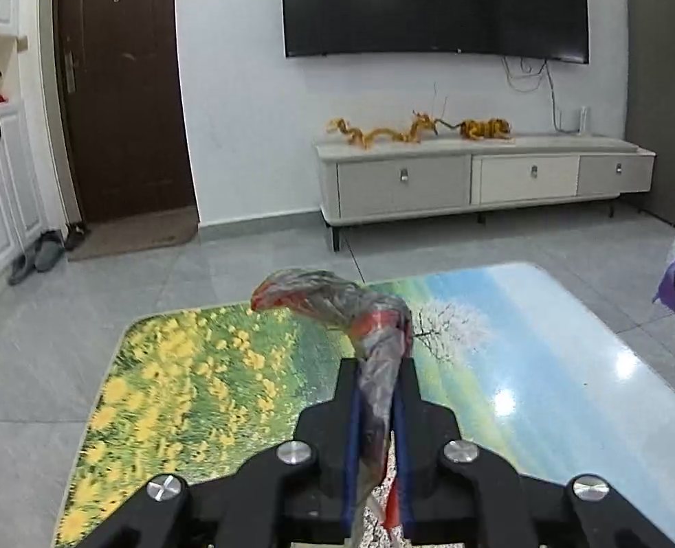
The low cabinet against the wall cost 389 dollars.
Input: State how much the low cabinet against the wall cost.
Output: 389 dollars
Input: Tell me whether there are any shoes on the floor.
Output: Yes, there are shoes on the floor at the left.
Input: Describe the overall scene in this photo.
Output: A black gripper holds a crumpled plastic bag over a glossy table printed with a colorful landscape. Behind it is a living room with a grey tiled floor, a low cabinet and a wall-mounted screen. A dark brown door with a mat in front of it is on the left.
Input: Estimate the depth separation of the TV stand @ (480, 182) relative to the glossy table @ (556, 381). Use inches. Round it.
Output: The TV stand @ (480, 182) is farther by 54 inches.
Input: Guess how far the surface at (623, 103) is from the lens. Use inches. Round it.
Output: It's 76 inches away.
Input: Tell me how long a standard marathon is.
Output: A standard marathon is about 42.2 kilometres long.
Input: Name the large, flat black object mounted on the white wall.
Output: A television
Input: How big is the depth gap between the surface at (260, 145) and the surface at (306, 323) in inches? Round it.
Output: 53 inches, approximately.
